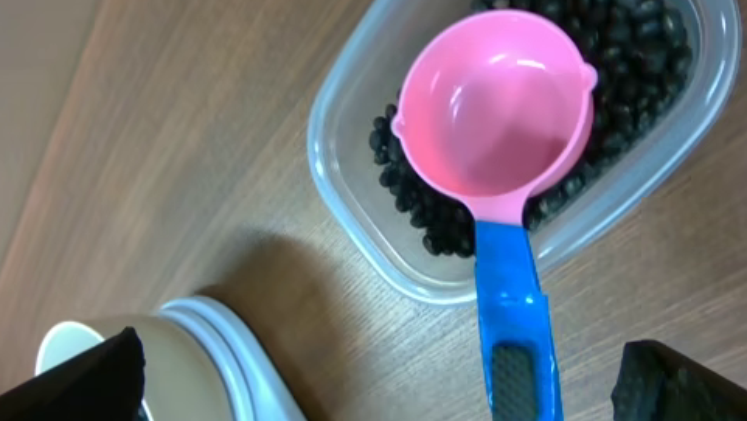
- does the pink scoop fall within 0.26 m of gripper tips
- yep
